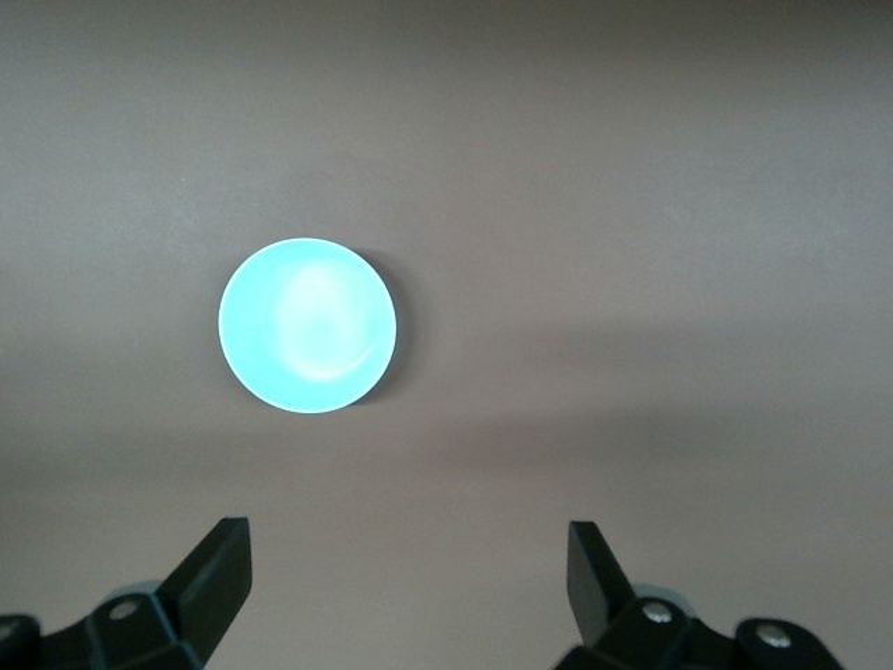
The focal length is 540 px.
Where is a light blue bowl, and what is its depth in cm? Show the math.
Pixel: (309, 320)
Opposite edges: (219, 325), (395, 325)
Apparent span = 395 - 219 = 176 px
Real span: about 12.0 cm
Depth = focal length * real span / apparent span = 540 * 12.0 / 176 = 36.8 cm
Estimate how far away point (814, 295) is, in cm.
41.5
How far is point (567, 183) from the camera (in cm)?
40.0
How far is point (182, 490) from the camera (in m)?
0.42
